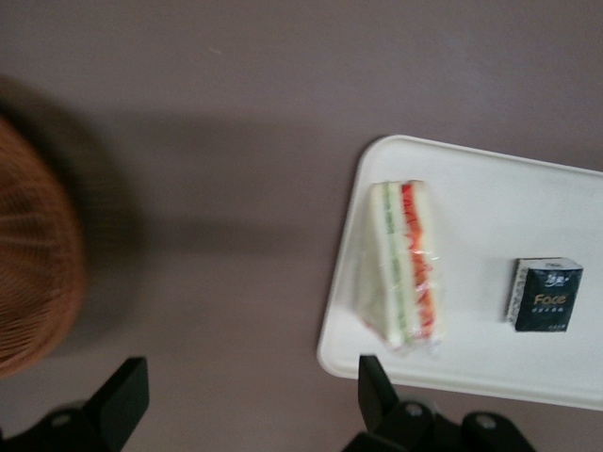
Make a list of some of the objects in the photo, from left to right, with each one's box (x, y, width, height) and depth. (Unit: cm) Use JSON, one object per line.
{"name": "brown wicker basket", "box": [0, 117, 86, 260], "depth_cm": 35.5}
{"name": "white tray", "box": [318, 137, 285, 273], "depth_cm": 35.8}
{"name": "wrapped sandwich", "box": [357, 181, 86, 167], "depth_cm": 33.3}
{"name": "black small box", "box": [508, 258, 75, 73], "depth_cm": 35.9}

